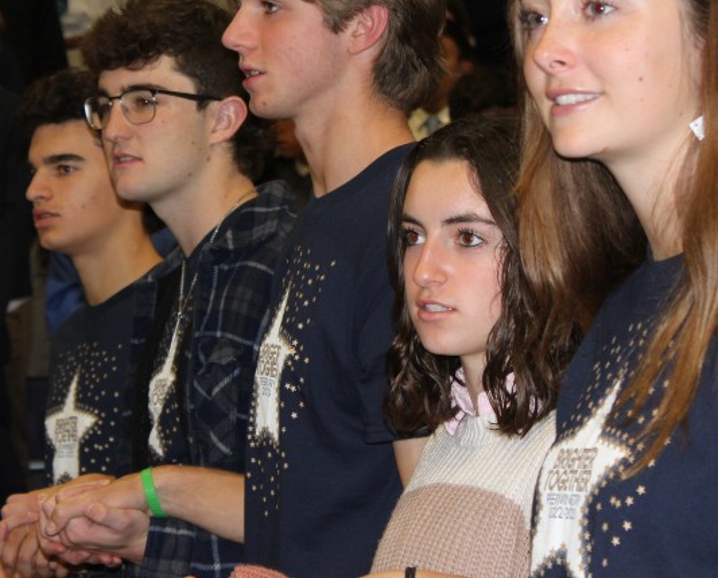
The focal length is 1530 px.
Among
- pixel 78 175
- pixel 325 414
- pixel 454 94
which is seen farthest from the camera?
pixel 454 94

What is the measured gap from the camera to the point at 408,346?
2.42 meters

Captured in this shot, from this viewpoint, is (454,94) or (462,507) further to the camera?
(454,94)

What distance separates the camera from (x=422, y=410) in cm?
243

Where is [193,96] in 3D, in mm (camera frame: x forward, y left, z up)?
(3413, 371, 431)

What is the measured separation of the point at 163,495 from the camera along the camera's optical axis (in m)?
2.97

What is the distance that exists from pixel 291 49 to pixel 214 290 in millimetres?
605

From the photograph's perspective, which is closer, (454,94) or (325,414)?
(325,414)

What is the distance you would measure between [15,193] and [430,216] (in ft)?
12.3

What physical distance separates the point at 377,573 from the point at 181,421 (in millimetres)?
1128

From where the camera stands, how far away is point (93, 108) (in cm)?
350

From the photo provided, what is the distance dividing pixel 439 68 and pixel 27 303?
10.9ft

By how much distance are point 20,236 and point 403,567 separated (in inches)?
145

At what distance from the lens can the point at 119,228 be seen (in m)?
3.89

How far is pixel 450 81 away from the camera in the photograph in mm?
5872

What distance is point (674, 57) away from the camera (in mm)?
1827

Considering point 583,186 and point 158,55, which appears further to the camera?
point 158,55

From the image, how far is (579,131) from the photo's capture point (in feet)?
6.10

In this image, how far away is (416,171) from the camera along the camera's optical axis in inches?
96.4

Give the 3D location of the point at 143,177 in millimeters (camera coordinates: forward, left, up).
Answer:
(3328, 470, 244)

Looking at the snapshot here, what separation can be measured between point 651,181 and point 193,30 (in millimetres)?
1795

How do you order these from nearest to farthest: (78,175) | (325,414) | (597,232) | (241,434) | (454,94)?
(597,232), (325,414), (241,434), (78,175), (454,94)

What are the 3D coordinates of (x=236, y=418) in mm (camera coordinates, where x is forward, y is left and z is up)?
(3056, 244, -258)
